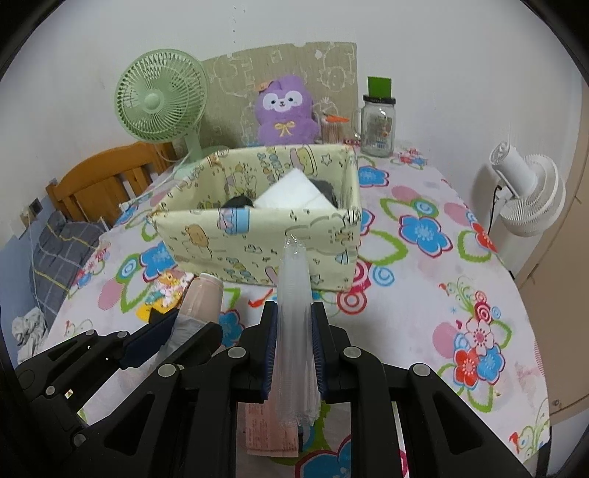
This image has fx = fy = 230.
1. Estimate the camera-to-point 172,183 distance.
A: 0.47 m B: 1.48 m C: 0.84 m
A
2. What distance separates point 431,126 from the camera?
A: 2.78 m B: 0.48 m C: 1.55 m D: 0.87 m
B
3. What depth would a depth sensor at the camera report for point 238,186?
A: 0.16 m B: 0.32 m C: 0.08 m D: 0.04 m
B
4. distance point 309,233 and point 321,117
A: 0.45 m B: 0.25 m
A
